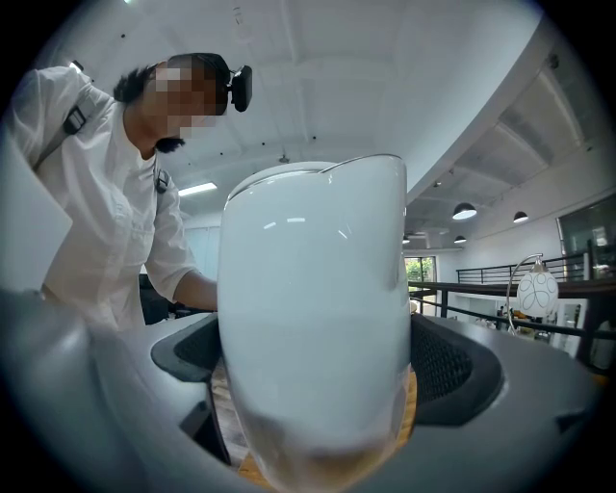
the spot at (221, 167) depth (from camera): 2.97 meters
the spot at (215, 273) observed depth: 3.52 meters
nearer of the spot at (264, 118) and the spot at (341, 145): The spot at (264, 118)
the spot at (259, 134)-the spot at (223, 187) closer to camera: The spot at (259, 134)
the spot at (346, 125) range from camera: 2.21 meters
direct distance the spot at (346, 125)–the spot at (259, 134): 1.67 meters
